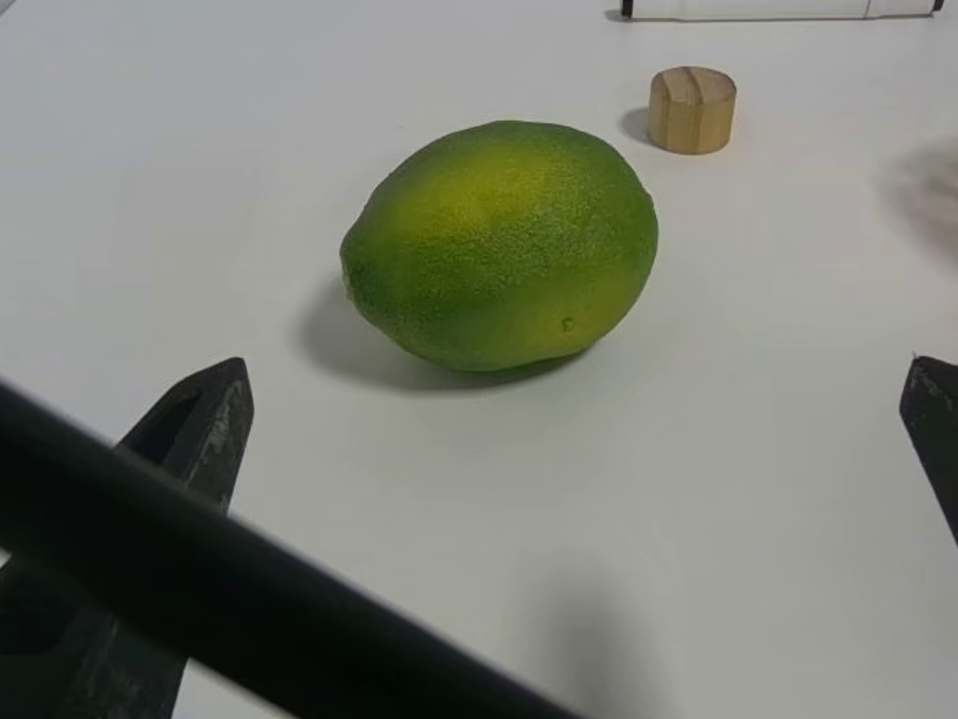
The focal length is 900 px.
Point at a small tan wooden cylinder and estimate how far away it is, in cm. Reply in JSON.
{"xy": [694, 90], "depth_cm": 32.7}
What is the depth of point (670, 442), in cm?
23.2
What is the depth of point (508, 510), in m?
0.217
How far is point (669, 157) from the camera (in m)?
0.333
